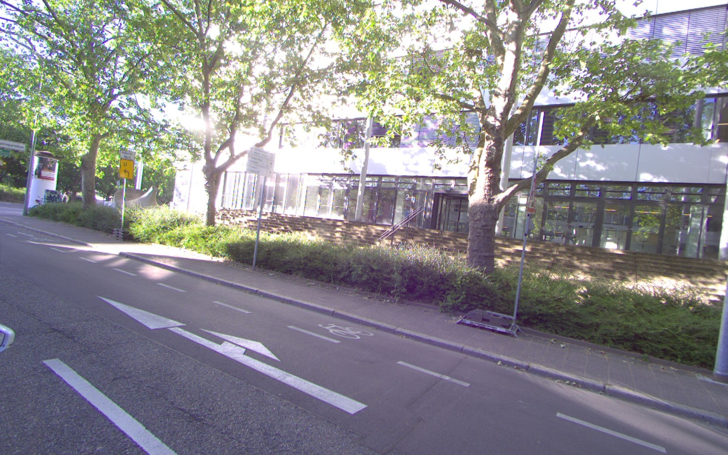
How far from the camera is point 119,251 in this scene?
12.4m

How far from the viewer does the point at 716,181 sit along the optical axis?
1573 cm

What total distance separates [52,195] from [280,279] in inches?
832

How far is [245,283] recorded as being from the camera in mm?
9372

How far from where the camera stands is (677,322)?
6.71 meters

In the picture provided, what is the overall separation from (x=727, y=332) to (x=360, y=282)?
267 inches

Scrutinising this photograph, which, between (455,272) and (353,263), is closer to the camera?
(455,272)

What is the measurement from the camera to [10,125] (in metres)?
37.5

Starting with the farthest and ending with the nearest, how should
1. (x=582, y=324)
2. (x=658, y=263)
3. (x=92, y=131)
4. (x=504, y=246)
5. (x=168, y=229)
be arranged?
(x=92, y=131)
(x=504, y=246)
(x=168, y=229)
(x=658, y=263)
(x=582, y=324)

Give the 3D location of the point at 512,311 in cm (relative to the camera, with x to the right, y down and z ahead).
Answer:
(299, 145, 764)

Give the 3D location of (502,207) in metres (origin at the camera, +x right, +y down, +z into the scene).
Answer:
(3.17, -0.67, 8.66)

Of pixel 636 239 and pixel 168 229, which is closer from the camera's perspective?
pixel 168 229

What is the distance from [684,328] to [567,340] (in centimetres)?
189

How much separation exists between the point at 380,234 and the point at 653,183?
12.6 metres

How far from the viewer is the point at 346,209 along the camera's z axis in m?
26.0

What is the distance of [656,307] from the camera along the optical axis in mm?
7229

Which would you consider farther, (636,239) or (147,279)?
(636,239)

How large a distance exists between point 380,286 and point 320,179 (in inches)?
753

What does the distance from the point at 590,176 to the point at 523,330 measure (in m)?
14.1

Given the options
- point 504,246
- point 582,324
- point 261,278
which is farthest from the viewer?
point 504,246

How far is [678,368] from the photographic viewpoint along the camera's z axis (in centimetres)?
616

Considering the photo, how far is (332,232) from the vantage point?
19.4 m

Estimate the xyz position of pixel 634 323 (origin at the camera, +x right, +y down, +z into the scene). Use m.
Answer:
(4.93, 1.52, 6.88)
